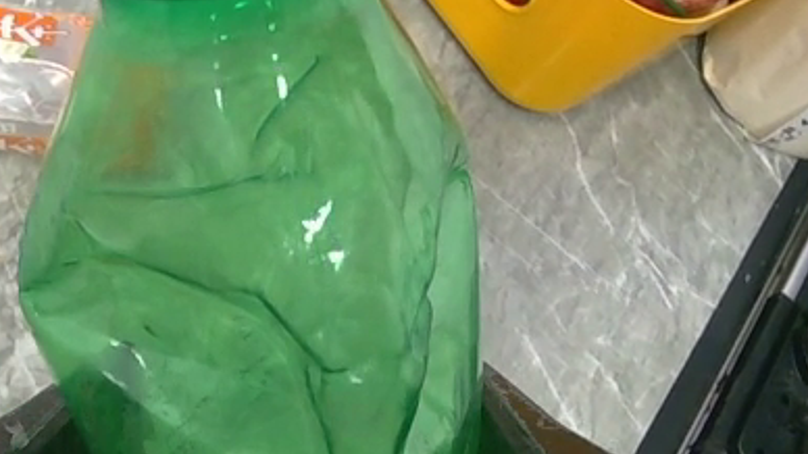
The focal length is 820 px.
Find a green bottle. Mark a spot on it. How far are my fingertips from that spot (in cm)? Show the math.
Where the fingertips would meet: pixel (300, 373), depth ≈ 14.9 cm
Green bottle: pixel (248, 248), depth ≈ 8.3 cm
Ahead = object depth − fingertip depth = 8.3 − 14.9 = -6.6 cm
Right of the fingertips ≈ -0.3 cm
Down from the fingertips ≈ -2.0 cm
Total distance = √(ahead² + right² + down²) = √((-6.6)² + (-0.3)² + (-2.0)²) = 6.9 cm
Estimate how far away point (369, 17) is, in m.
0.087
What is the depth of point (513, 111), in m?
0.478
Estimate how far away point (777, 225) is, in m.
0.522
